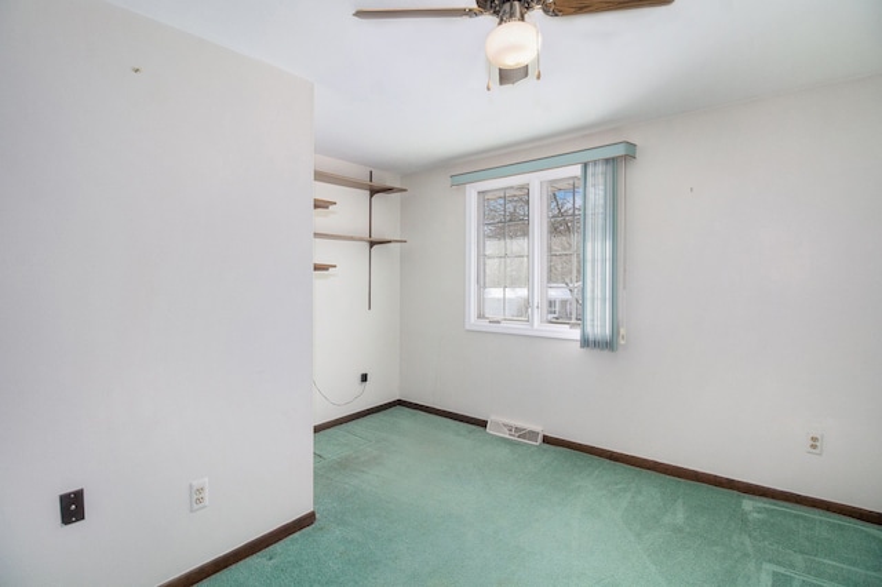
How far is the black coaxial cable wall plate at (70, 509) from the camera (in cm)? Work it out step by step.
Edge pixels: (72, 490), (72, 524)
Physical size ~ 12.0 cm
Size in the image = 524 - 490 = 34 px
Focal length ~ 430 px
Distance from the camera = focal length * physical size / size in the image = 430 * 12.0 / 34 = 151.8 cm
